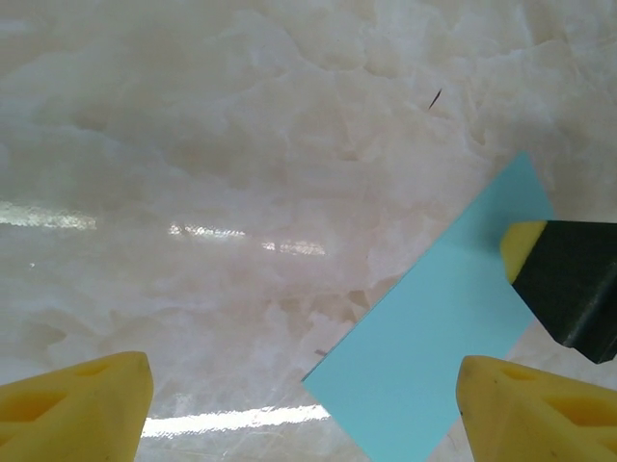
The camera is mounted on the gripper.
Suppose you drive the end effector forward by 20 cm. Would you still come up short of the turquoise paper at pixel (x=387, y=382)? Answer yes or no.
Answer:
No
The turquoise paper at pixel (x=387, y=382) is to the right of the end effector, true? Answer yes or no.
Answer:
Yes
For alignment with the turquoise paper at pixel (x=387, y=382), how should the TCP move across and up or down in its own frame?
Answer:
4.4 cm to the right / 8.9 cm down
